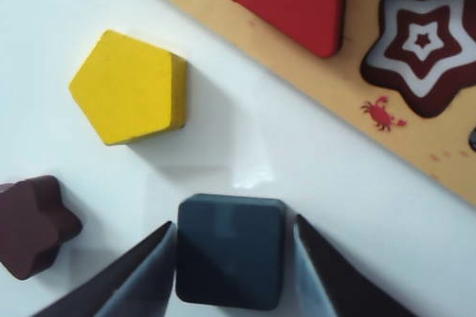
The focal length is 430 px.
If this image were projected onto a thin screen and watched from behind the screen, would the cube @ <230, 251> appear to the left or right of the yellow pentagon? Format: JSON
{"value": "left"}
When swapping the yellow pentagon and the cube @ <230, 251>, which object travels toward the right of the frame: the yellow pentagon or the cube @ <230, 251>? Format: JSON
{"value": "the yellow pentagon"}
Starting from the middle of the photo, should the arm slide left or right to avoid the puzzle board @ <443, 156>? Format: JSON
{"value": "left"}
